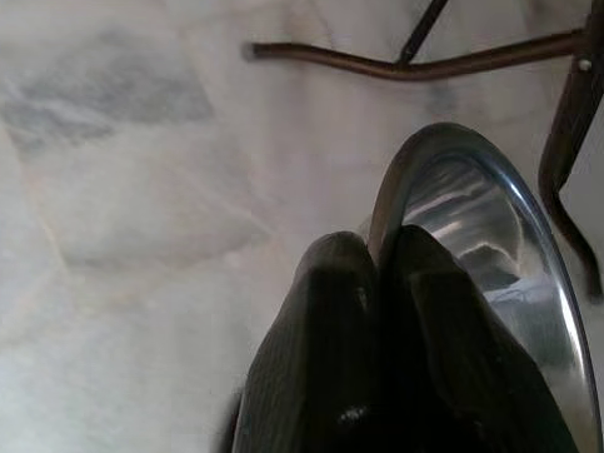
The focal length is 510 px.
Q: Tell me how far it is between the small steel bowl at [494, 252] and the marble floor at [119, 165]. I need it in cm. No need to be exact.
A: 59 cm.
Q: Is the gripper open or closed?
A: Closed, or nearly so
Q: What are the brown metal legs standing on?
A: The floor
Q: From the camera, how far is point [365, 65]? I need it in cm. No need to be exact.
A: 62 cm.
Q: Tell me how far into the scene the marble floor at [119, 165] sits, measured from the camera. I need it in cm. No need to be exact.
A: 68 cm.
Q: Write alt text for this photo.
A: A dark gripper at the rim of a shiny metal dish above a pale marble floor, with brown metal legs nearby.
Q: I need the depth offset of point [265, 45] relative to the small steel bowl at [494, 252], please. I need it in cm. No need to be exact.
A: 54 cm.
